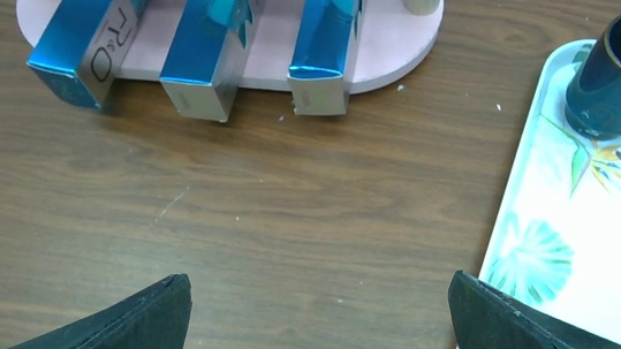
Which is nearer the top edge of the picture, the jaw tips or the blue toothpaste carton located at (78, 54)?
the blue toothpaste carton located at (78, 54)
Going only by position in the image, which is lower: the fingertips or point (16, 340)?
point (16, 340)
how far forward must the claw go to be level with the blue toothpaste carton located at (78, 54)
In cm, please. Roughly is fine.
23 cm
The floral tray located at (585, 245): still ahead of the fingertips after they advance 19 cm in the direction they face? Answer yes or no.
no
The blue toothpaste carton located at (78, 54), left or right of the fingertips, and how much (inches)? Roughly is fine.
left 7 in
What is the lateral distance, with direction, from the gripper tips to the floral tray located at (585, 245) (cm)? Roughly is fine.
right 20 cm
